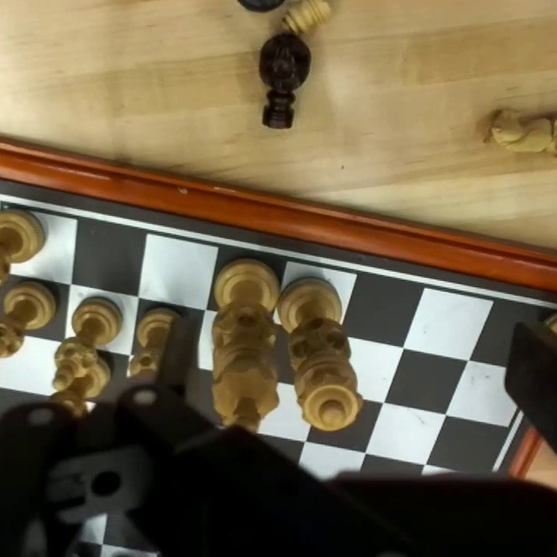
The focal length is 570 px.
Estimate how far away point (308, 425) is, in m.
0.358
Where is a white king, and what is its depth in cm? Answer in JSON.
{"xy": [244, 341], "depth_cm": 24.7}
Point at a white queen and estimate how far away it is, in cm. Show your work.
Location: (328, 357)
Edges: (290, 361), (349, 347)
Size in the image = √((349 − 290)² + (361 − 347)²) = 61 px
Physical size ≈ 2.9 cm
Distance = focal length × physical size ÷ size in the image = 570 × 2.9 ÷ 61 = 27.1 cm
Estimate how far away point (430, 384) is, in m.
0.343
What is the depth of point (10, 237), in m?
0.297
